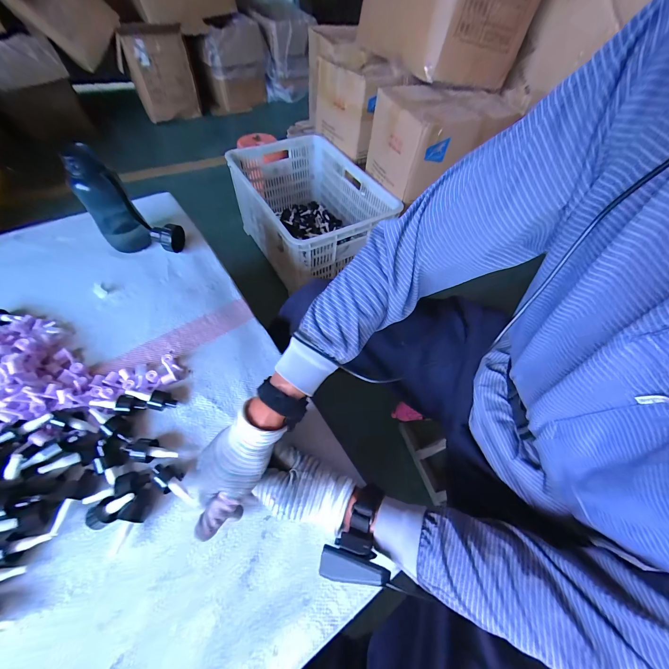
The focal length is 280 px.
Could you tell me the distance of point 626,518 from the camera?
8.42 inches

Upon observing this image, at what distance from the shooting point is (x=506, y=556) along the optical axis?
272 mm

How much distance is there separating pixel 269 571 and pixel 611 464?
0.372m

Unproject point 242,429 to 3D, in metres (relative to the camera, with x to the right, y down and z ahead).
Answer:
(-0.100, 0.102, 0.307)

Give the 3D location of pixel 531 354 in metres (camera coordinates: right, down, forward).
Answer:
(0.204, 0.020, 0.294)

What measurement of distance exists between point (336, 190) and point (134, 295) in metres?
1.168

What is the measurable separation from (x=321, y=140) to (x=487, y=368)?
1502 mm

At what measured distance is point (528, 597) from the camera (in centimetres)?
24.6

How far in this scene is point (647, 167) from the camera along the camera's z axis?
0.172m

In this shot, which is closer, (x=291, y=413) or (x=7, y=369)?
(x=291, y=413)

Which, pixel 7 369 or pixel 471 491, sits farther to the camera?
pixel 471 491

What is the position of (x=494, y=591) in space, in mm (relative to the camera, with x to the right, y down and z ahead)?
(145, 232, 257)

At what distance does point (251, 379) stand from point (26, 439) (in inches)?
11.76

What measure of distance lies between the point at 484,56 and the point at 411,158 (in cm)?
50.9

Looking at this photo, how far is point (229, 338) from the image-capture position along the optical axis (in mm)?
523

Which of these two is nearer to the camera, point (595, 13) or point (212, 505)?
point (212, 505)

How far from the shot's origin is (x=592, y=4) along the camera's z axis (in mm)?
924

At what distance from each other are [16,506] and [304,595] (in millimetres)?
357

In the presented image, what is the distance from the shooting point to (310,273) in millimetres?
1031

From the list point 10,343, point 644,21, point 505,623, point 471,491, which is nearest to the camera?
point 644,21

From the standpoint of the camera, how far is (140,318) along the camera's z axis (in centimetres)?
53.5

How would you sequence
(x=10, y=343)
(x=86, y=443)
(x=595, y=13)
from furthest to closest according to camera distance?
(x=595, y=13)
(x=10, y=343)
(x=86, y=443)

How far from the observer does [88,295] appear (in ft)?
1.813
